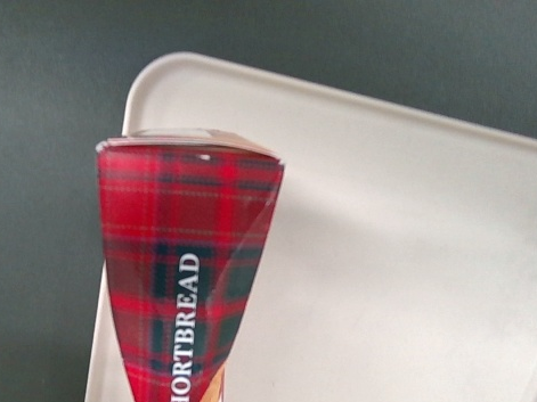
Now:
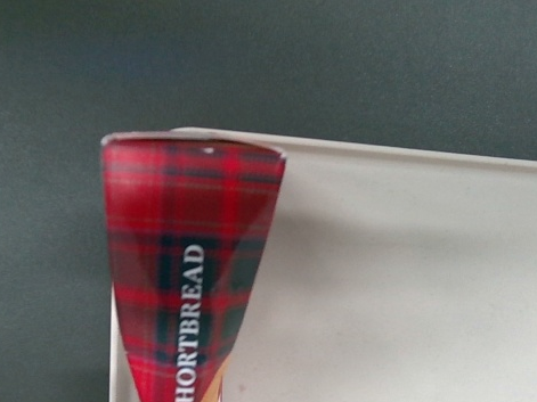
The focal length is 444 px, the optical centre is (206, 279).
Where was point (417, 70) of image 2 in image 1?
[381, 36]
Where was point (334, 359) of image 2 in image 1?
[284, 265]
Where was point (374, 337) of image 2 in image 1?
[319, 252]
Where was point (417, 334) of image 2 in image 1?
[354, 255]
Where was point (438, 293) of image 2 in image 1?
[374, 224]
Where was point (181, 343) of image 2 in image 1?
moved
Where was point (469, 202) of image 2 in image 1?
[409, 152]
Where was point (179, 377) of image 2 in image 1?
moved
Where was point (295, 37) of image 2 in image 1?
out of view
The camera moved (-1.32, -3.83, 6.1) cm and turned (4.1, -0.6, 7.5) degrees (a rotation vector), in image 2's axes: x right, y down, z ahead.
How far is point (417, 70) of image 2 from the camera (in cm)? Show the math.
Same point in image 1: (381, 36)
Lens distortion: small
With the camera's turn undone = (381, 36) rotated by (-4.1, 0.6, -7.5) degrees = (350, 55)
Parallax in x = 350 - 417 = -67 px
Pixels from centre = 350 - 206 = 144 px
Depth = (focal length * move right - pixels from centre * move ahead) / parallax = (444 * (-1.32) - 144 * 6.1) / (-67) = (-586.08 - 878.4) / (-67) = -1464.48 / (-67) = 21.9 cm
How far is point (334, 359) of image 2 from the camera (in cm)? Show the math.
Same point in image 1: (284, 265)
Lens distortion: small
With the camera's turn undone = (284, 265) rotated by (-4.1, 0.6, -7.5) degrees = (288, 286)
Parallax in y = 286 - 359 = -73 px
Pixels from centre = 286 - 279 = 7 px
Depth = (focal length * move down - pixels from centre * move ahead) / parallax = (444 * (-3.83) - 7 * 6.1) / (-73) = (-1700.52 - 42.7) / (-73) = -1743.22 / (-73) = 23.9 cm
